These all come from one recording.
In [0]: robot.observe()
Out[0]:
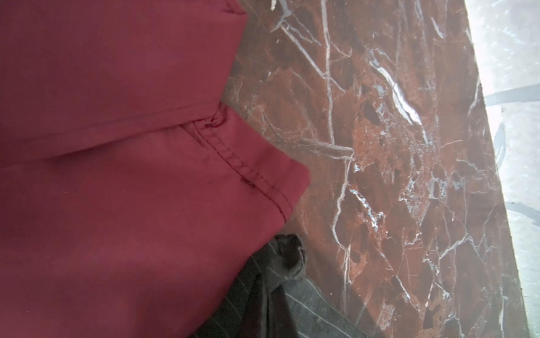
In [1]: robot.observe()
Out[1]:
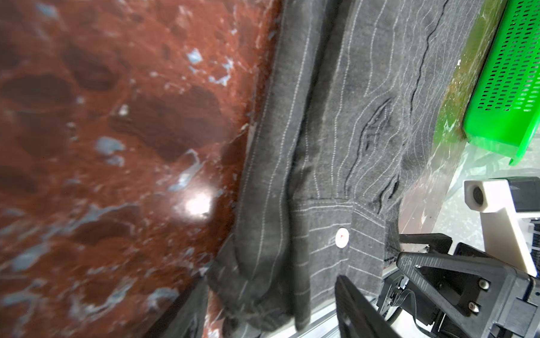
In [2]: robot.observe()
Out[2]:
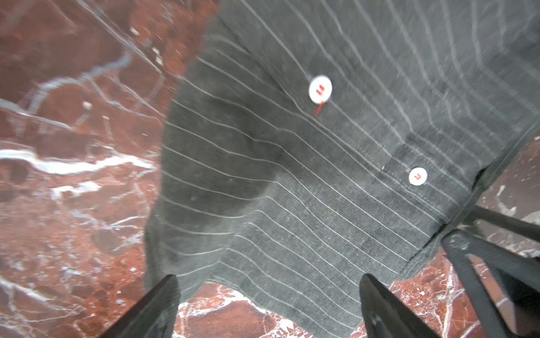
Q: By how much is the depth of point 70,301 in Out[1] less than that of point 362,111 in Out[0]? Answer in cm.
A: 12.2 cm
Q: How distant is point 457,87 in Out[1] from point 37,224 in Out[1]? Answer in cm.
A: 46.0 cm
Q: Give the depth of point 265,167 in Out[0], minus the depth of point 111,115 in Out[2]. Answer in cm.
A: -4.2 cm
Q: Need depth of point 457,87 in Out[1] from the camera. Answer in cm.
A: 31.6 cm
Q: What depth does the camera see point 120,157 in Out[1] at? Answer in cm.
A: 6.2 cm
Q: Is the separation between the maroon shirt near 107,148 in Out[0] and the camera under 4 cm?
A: no
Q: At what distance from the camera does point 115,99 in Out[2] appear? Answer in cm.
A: 14.2 cm
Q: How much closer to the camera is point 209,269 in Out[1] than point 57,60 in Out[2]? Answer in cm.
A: 3.7 cm
